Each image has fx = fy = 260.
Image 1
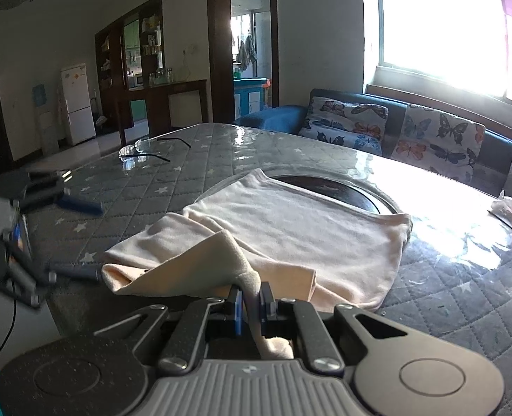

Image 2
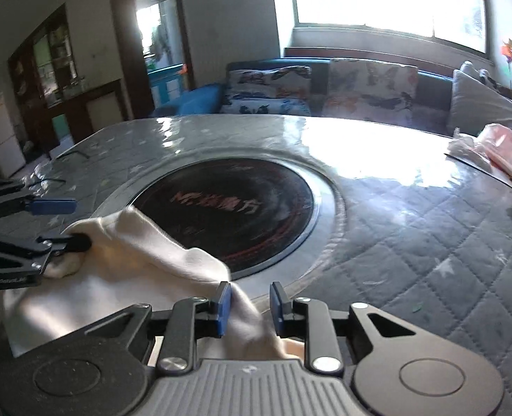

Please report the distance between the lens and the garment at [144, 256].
17.3 cm.
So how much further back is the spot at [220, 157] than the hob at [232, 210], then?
11.2 cm.
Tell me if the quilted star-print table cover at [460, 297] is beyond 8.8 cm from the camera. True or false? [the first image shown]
True.
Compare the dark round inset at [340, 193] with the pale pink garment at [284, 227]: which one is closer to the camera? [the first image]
The pale pink garment.
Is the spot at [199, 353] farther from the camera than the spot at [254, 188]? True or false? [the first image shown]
False.
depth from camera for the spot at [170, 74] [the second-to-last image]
270.4 cm.
